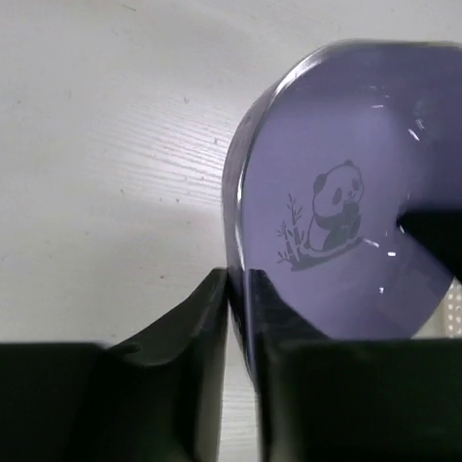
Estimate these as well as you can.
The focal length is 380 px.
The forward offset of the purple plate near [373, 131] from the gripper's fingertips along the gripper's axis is 67 millimeters.
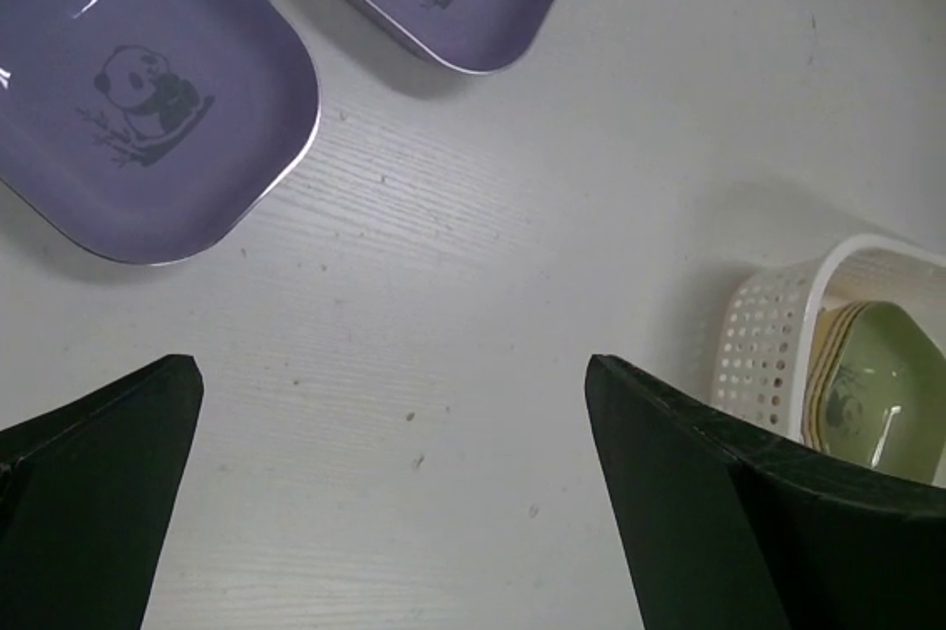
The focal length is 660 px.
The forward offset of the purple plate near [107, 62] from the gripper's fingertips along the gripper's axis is 196 millimeters.
